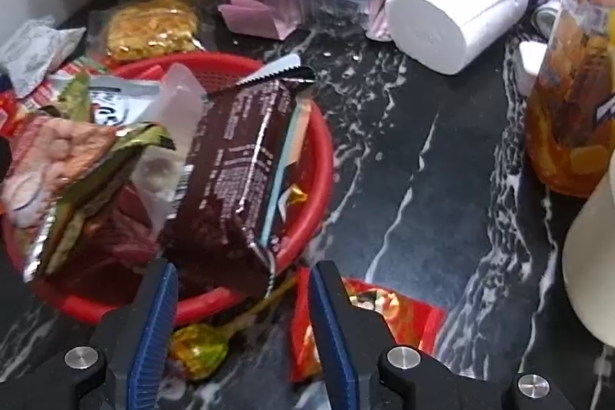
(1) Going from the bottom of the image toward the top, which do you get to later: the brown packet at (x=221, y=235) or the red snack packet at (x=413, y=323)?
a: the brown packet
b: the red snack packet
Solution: a
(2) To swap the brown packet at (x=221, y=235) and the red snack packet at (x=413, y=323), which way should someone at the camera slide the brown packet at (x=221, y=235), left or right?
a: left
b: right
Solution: b
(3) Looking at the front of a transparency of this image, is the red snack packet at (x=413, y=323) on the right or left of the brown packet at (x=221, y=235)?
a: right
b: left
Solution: a
